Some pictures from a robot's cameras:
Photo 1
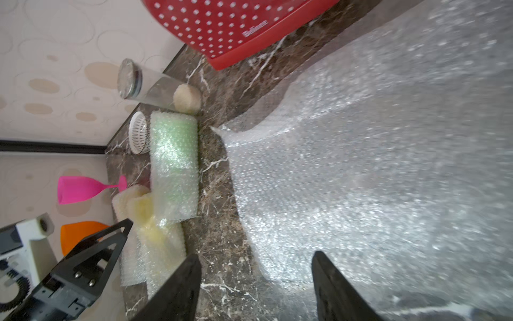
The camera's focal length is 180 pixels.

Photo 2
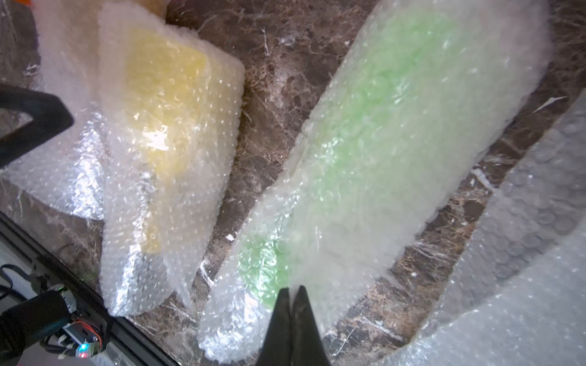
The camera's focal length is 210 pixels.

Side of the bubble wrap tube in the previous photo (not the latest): left.
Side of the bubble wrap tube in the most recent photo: left.
